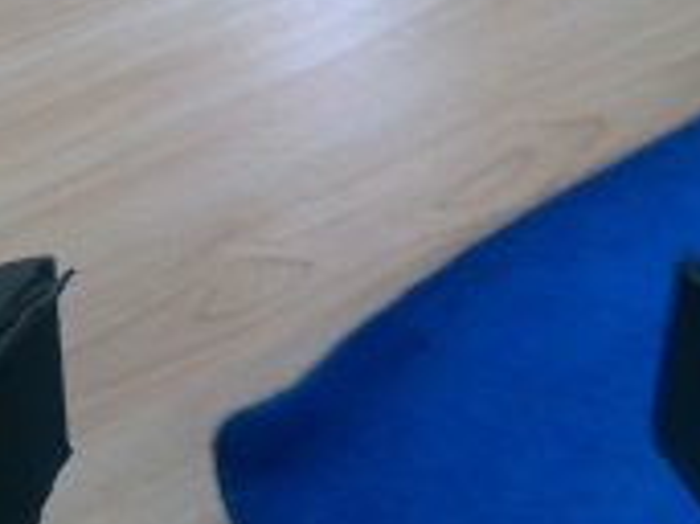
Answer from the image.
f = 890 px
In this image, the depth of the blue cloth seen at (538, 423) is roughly 0.199 metres.
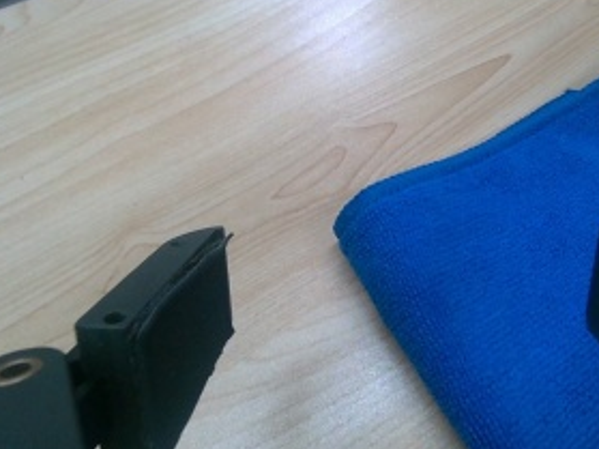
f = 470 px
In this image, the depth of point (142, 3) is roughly 0.259 metres.
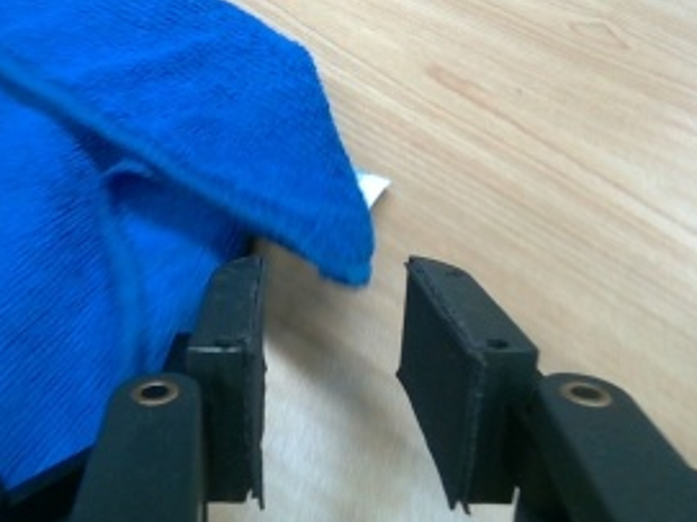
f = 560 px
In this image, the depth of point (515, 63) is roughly 0.195 metres.
